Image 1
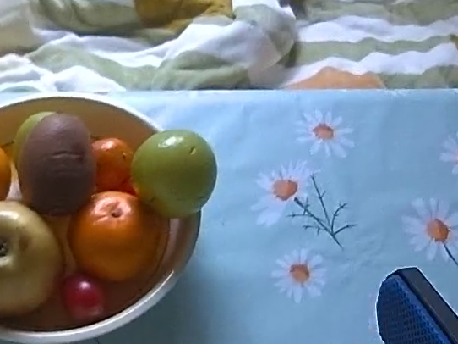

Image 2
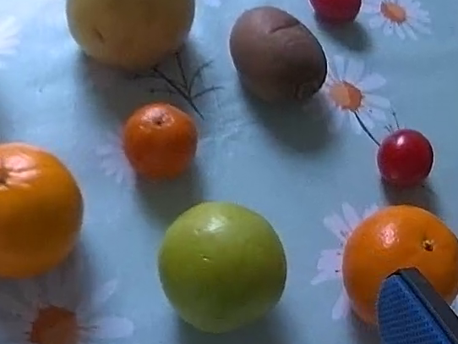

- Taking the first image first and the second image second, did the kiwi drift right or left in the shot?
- right
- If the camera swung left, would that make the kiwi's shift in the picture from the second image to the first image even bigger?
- no
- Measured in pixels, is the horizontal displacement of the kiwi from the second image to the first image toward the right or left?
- left
